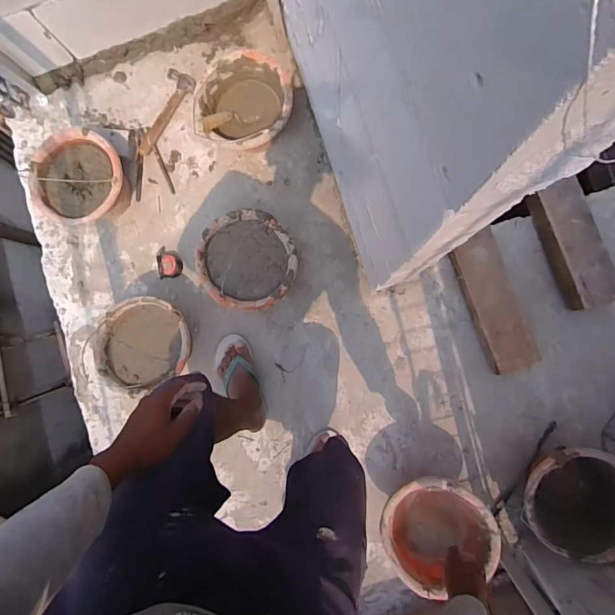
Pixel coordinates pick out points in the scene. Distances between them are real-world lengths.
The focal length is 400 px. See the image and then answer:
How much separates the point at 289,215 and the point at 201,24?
63.6 centimetres

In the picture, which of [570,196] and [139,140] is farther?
[139,140]

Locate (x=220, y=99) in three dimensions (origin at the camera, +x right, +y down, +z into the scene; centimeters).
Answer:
(-24.3, -58.2, 112.0)

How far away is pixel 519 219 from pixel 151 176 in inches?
42.74

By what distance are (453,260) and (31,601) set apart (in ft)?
3.466

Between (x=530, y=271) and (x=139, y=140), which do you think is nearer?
(x=530, y=271)

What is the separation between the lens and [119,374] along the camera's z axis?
1.063 meters

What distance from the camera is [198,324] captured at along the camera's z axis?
1191mm

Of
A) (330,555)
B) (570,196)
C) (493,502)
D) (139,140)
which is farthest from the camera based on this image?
(139,140)

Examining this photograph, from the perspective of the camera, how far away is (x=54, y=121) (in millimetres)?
1273

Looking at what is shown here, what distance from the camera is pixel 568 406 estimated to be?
1.097 m

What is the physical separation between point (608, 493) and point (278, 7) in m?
1.468

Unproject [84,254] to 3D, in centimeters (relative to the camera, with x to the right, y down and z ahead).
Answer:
(-68.3, -16.3, 123.2)

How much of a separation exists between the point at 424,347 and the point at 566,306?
0.387m

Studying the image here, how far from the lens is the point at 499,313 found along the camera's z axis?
105.5cm

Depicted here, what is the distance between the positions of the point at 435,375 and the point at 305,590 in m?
0.715

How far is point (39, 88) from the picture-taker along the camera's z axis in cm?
124.0

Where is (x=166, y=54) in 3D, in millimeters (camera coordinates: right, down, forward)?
(-431, -776, 1229)

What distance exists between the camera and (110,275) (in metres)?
1.227

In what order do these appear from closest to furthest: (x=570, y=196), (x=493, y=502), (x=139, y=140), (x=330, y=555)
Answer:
(x=330, y=555) < (x=570, y=196) < (x=493, y=502) < (x=139, y=140)

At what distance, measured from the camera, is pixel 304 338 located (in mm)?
1155

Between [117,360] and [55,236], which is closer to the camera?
[117,360]

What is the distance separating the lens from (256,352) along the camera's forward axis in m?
1.170
